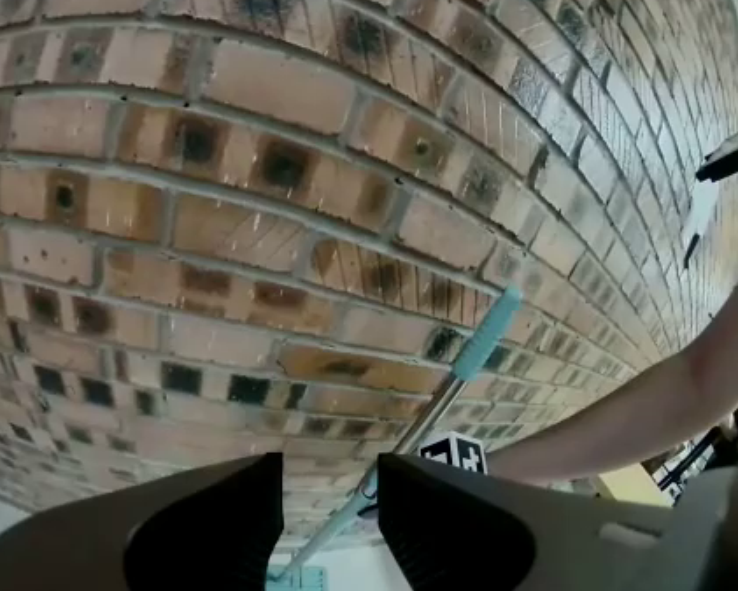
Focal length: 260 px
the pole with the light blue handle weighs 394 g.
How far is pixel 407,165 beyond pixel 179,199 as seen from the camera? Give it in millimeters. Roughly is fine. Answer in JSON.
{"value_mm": 50}
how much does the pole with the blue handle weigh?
394 g
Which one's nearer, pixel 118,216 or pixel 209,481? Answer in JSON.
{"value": "pixel 209,481"}
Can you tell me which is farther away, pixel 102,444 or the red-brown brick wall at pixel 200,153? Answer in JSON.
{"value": "pixel 102,444"}
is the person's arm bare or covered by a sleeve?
the part of the arm in view is bare.
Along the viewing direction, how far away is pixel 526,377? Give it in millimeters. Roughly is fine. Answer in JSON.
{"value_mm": 465}
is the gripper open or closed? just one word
open
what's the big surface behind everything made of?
it's a wall of tan and brown bricks with dark patches.
